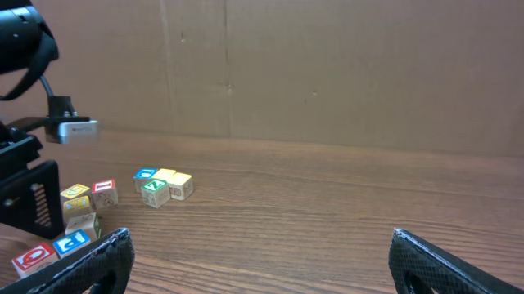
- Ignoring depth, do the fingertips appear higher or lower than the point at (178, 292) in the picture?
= higher
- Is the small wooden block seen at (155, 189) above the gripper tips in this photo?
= yep
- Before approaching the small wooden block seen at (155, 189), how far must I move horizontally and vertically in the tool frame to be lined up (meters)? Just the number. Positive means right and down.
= -0.158, 0.154
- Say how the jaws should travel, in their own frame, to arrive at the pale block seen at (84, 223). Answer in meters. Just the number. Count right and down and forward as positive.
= -0.222, 0.155, 0.187
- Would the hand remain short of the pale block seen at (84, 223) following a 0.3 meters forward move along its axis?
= nope
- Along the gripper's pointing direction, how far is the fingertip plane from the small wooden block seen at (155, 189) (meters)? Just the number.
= 0.262
